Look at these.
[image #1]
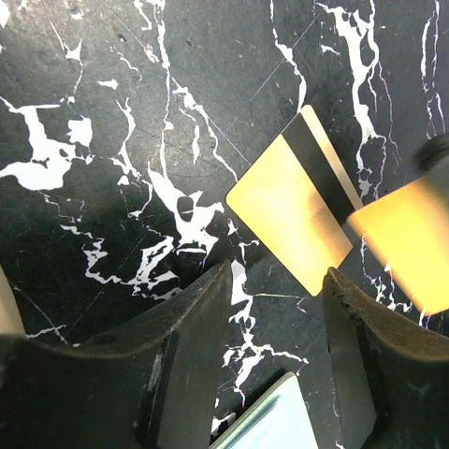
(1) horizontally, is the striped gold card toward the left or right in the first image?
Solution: right
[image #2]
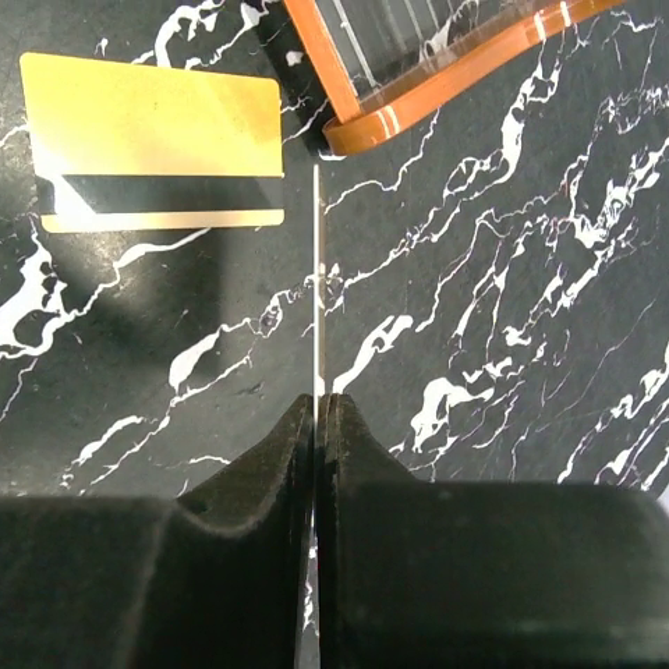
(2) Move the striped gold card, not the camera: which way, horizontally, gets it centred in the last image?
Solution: right
